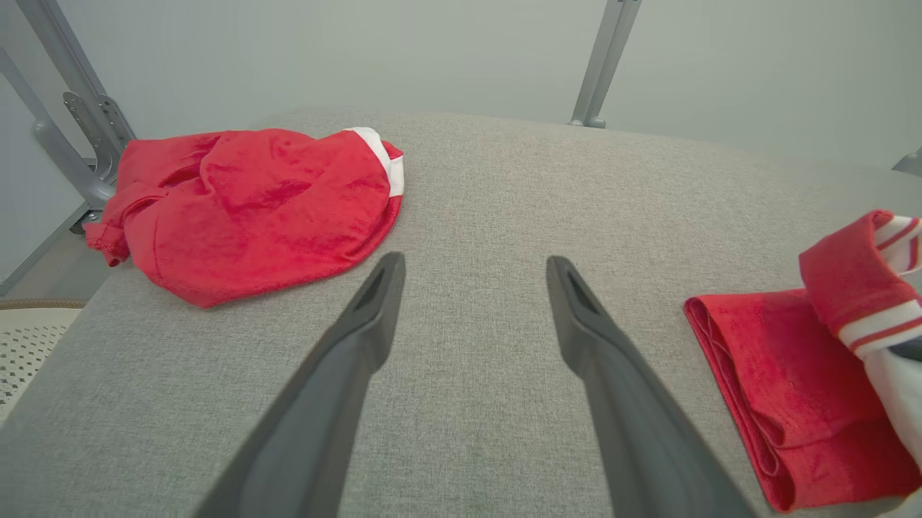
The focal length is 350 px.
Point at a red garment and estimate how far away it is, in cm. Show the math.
Position in the image: (251, 211)
Opposite edges: (86, 232), (401, 201)
Apparent span = sqrt((401 - 86)**2 + (232 - 201)**2) = 317 px
Actual span ~ 23.7 cm
Depth = focal length * actual span / apparent span = 350 * 23.7 / 317 = 26.2 cm
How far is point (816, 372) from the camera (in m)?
0.21
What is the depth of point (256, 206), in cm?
25.7
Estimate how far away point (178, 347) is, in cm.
21.2
